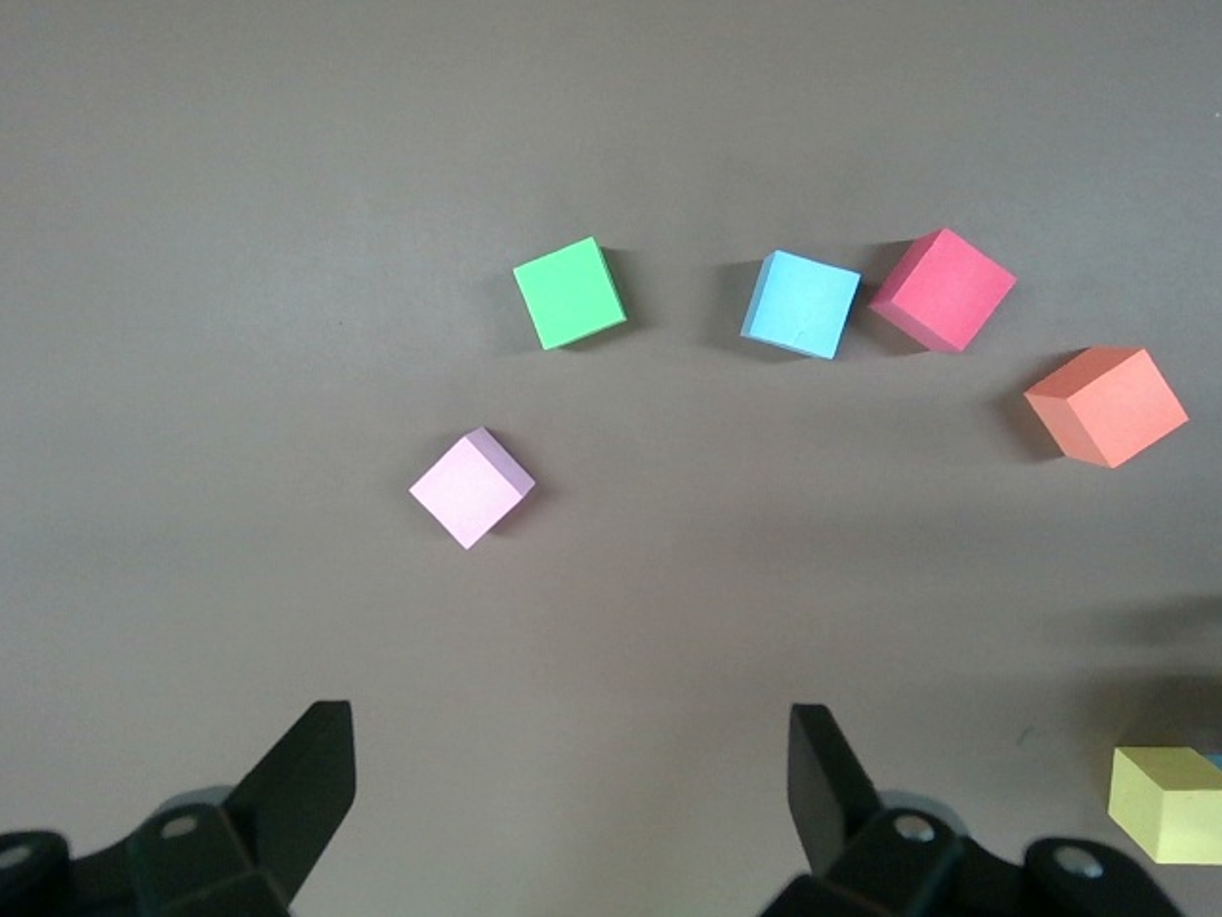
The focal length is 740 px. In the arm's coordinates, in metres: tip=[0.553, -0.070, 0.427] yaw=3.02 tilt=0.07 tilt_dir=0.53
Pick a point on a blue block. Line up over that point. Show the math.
Blue block: pixel (804, 297)
Spot straight below the gripper: (633, 475)
Error right in the picture ~ 0.122 m
Error up in the picture ~ 0.131 m
Picture right, in the arm's axes = (cos(yaw), sin(yaw)) = (cos(3.02), sin(3.02)) = (-0.993, 0.121)
Picture up, in the arm's axes = (-sin(yaw), cos(yaw)) = (-0.121, -0.993)
Move = error right * picture right + error up * picture up = 0.122 * (-0.993, 0.121) + 0.131 * (-0.121, -0.993) = (-0.137, -0.115) m
Goal = tip + move = (0.553, -0.070) + (-0.137, -0.115) = (0.416, -0.185) m
Distance to move = sqrt((-0.137)**2 + (-0.115)**2) = 0.179 m
Lined up already (within 0.02 m)? 0.179 >= 0.02, so no
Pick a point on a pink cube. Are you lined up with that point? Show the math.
Pink cube: pixel (944, 287)
Spot straight below the gripper: (633, 475)
Error right in the picture ~ 0.215 m
Error up in the picture ~ 0.135 m
Picture right, in the arm's axes = (cos(yaw), sin(yaw)) = (cos(3.02), sin(3.02)) = (-0.993, 0.121)
Picture up, in the arm's axes = (-sin(yaw), cos(yaw)) = (-0.121, -0.993)
Move = error right * picture right + error up * picture up = 0.215 * (-0.993, 0.121) + 0.135 * (-0.121, -0.993) = (-0.230, -0.108) m
Goal = tip + move = (0.553, -0.070) + (-0.230, -0.108) = (0.323, -0.178) m
Distance to move = sqrt((-0.230)**2 + (-0.108)**2) = 0.254 m
Lined up (within 0.02 m)? 0.254 >= 0.02, so no
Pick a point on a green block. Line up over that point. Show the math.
Green block: pixel (566, 285)
Spot straight below the gripper: (633, 475)
Error right in the picture ~ -0.042 m
Error up in the picture ~ 0.142 m
Picture right, in the arm's axes = (cos(yaw), sin(yaw)) = (cos(3.02), sin(3.02)) = (-0.993, 0.121)
Picture up, in the arm's axes = (-sin(yaw), cos(yaw)) = (-0.121, -0.993)
Move = error right * picture right + error up * picture up = -0.042 * (-0.993, 0.121) + 0.142 * (-0.121, -0.993) = (0.025, -0.146) m
Goal = tip + move = (0.553, -0.070) + (0.025, -0.146) = (0.578, -0.216) m
Distance to move = sqrt(0.025**2 + (-0.146)**2) = 0.148 m
Lined up already (within 0.02 m)? 0.148 >= 0.02, so no
